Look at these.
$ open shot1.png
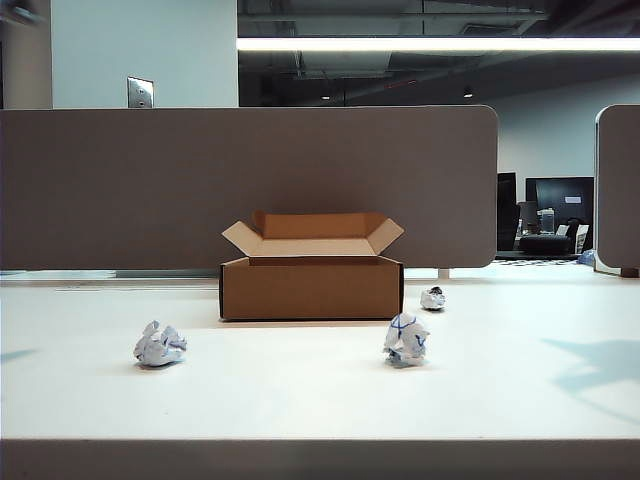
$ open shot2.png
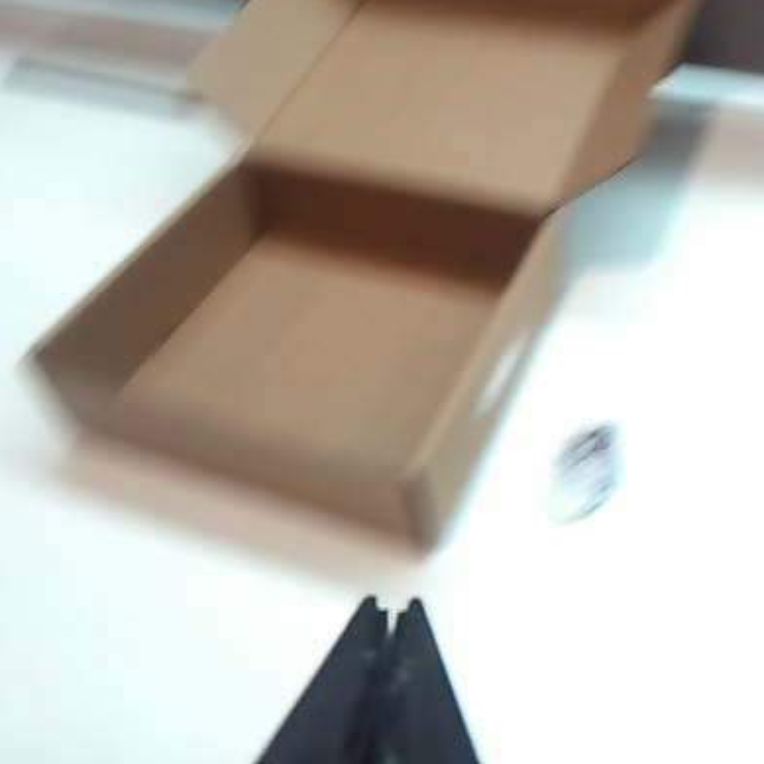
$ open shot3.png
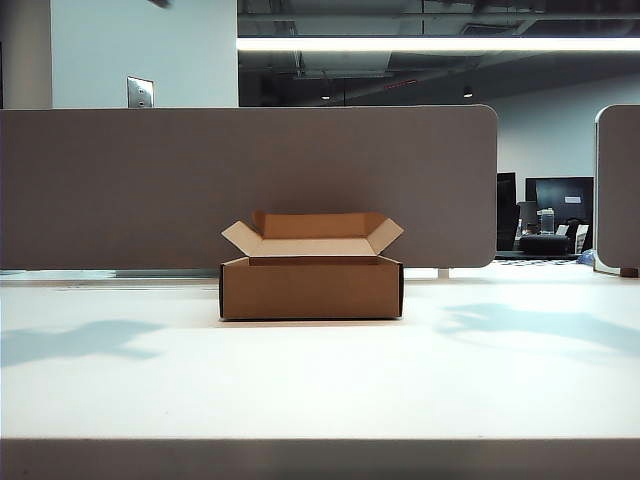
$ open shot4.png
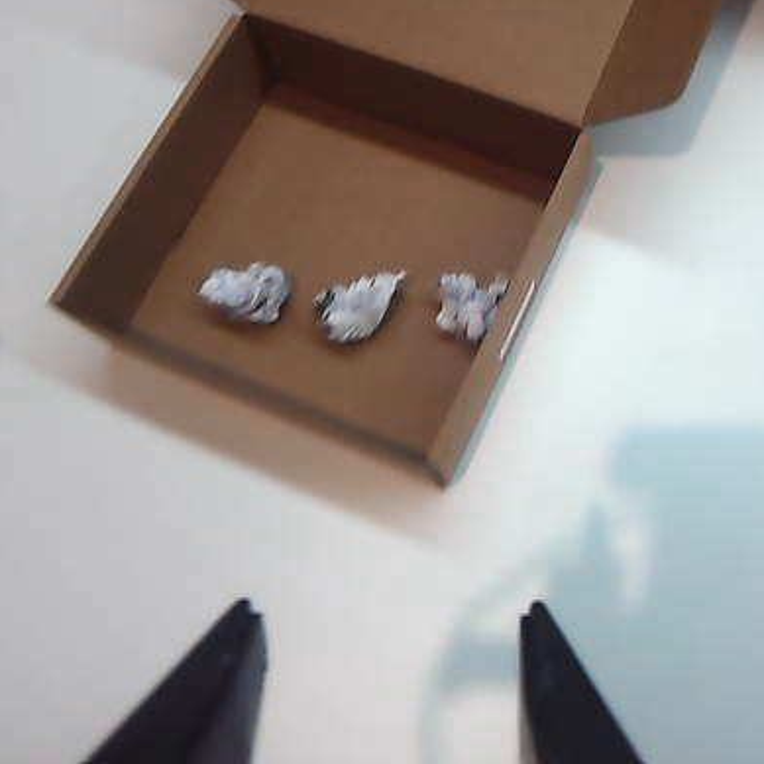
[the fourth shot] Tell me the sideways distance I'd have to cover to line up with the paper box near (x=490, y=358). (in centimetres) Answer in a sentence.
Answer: The side-to-side move that centers the gripper on the paper box near (x=490, y=358) is 0.8 cm to the right.
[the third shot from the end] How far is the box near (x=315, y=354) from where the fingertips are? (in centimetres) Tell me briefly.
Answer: Distance from the fingertips to the box near (x=315, y=354): 40.0 cm.
